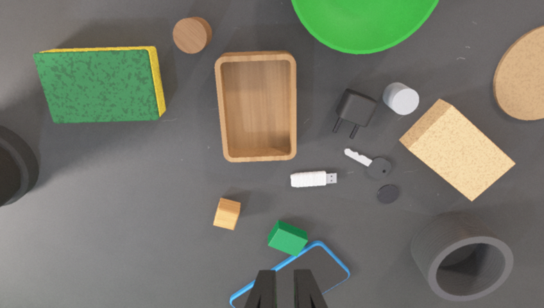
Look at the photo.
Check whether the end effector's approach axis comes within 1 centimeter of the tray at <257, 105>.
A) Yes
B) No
B

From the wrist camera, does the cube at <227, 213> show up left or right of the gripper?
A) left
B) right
A

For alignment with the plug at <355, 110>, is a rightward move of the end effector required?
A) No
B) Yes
B

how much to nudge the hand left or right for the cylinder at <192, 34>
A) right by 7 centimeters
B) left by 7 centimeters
B

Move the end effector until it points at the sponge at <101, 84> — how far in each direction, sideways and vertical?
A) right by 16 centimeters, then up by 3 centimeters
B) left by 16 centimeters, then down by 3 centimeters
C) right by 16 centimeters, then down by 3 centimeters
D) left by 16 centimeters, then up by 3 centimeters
D

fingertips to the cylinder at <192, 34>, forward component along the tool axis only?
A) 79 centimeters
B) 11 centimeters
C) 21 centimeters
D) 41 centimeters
C

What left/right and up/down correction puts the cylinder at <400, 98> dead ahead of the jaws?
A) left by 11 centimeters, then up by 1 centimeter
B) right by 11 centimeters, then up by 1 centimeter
B

